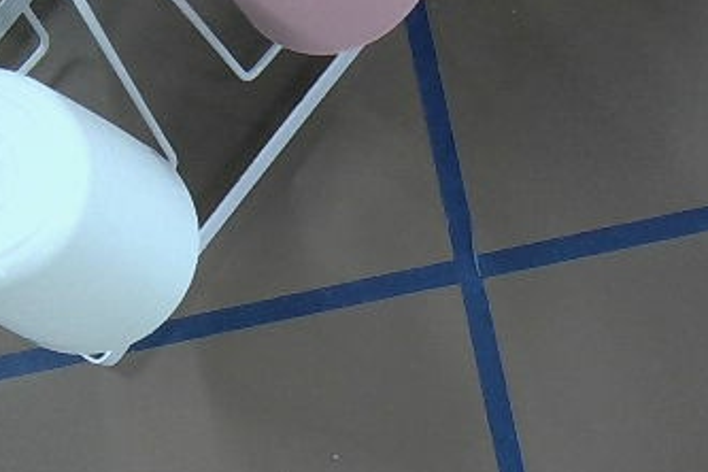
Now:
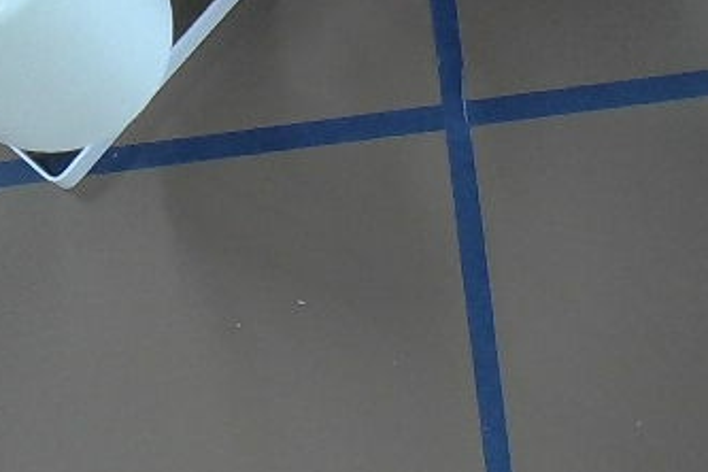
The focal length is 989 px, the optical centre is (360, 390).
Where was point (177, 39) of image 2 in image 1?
[203, 223]
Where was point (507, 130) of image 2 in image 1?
[518, 279]
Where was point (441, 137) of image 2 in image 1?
[456, 290]
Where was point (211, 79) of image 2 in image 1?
[237, 255]
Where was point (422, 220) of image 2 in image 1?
[444, 369]
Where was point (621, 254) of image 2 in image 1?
[640, 387]
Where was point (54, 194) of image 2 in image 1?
[97, 372]
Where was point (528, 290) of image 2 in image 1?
[553, 428]
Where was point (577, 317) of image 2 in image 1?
[603, 452]
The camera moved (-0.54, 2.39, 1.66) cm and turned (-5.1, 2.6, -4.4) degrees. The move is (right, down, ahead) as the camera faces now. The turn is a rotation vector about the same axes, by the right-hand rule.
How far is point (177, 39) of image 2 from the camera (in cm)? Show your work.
Match in image 1: (203, 223)
Lens distortion: small
With the camera's turn undone = (203, 223) rotated by (5.1, -2.6, 4.4) degrees = (170, 115)
Parallax in y = 115 - 39 = 76 px
Pixels from centre = 115 - 390 = -275 px
Depth = (focal length × move down - pixels from centre × move ahead) / parallax = (989 × 2.39 - (-275) × 1.66) / 76 = (2363.71 - (-456.5)) / 76 = 2820.21 / 76 = 37.1 cm
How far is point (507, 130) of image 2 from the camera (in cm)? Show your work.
Match in image 1: (518, 279)
Lens distortion: small
With the camera's turn undone = (518, 279) rotated by (5.1, -2.6, 4.4) degrees = (486, 201)
Parallax in y = 201 - 130 = 71 px
Pixels from centre = 201 - 390 = -189 px
Depth = (focal length × move down - pixels from centre × move ahead) / parallax = (989 × 2.39 - (-189) × 1.66) / 71 = (2363.71 - (-313.74)) / 71 = 2677.45 / 71 = 37.7 cm
